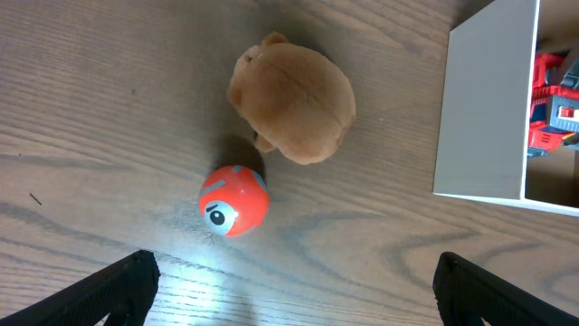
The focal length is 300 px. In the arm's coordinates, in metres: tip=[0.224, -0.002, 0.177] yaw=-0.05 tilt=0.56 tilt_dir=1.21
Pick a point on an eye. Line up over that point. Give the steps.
Eye: pixel (220, 216)
Where the gripper would land: (256, 219)
Offset right in the image ~ -0.028 m
Offset up in the image ~ 0.003 m
Image right, in the arm's axes = (cos(yaw), sin(yaw)) = (cos(-0.05), sin(-0.05)) = (0.999, -0.050)
Image up, in the arm's axes = (-sin(yaw), cos(yaw)) = (0.050, 0.999)
Move = offset right * image right + offset up * image up = -0.028 * (0.999, -0.050) + 0.003 * (0.050, 0.999) = (-0.028, 0.004) m
Target = tip + move = (0.224, -0.002) + (-0.028, 0.004) = (0.196, 0.002) m
Length of the move = sqrt((-0.028)**2 + 0.004**2) = 0.028 m
Lined up already (within 0.02 m)? 0.028 >= 0.02, so no
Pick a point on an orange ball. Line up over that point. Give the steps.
Orange ball: pixel (233, 197)
Where the gripper would land: (256, 219)
Offset right in the image ~ -0.018 m
Offset up in the image ~ 0.017 m
Image right, in the arm's axes = (cos(yaw), sin(yaw)) = (cos(-0.05), sin(-0.05)) = (0.999, -0.050)
Image up, in the arm's axes = (-sin(yaw), cos(yaw)) = (0.050, 0.999)
Move = offset right * image right + offset up * image up = -0.018 * (0.999, -0.050) + 0.017 * (0.050, 0.999) = (-0.017, 0.018) m
Target = tip + move = (0.224, -0.002) + (-0.017, 0.018) = (0.207, 0.016) m
Length of the move = sqrt((-0.017)**2 + 0.018**2) = 0.025 m
Lined up already (within 0.02 m)? 0.025 >= 0.02, so no
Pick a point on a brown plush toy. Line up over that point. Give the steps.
Brown plush toy: pixel (290, 91)
Where the gripper would land: (256, 219)
Offset right in the image ~ 0.021 m
Offset up in the image ~ 0.094 m
Image right, in the arm's axes = (cos(yaw), sin(yaw)) = (cos(-0.05), sin(-0.05)) = (0.999, -0.050)
Image up, in the arm's axes = (-sin(yaw), cos(yaw)) = (0.050, 0.999)
Move = offset right * image right + offset up * image up = 0.021 * (0.999, -0.050) + 0.094 * (0.050, 0.999) = (0.026, 0.093) m
Target = tip + move = (0.224, -0.002) + (0.026, 0.093) = (0.250, 0.091) m
Length of the move = sqrt(0.026**2 + 0.093**2) = 0.097 m
Lined up already (within 0.02 m)? 0.097 >= 0.02, so no
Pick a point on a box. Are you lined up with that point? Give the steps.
Box: pixel (485, 172)
Where the gripper would land: (256, 219)
Offset right in the image ~ 0.188 m
Offset up in the image ~ 0.037 m
Image right, in the arm's axes = (cos(yaw), sin(yaw)) = (cos(-0.05), sin(-0.05)) = (0.999, -0.050)
Image up, in the arm's axes = (-sin(yaw), cos(yaw)) = (0.050, 0.999)
Move = offset right * image right + offset up * image up = 0.188 * (0.999, -0.050) + 0.037 * (0.050, 0.999) = (0.190, 0.028) m
Target = tip + move = (0.224, -0.002) + (0.190, 0.028) = (0.414, 0.026) m
Length of the move = sqrt(0.190**2 + 0.028**2) = 0.192 m
Lined up (within 0.02 m)? 0.192 >= 0.02, so no
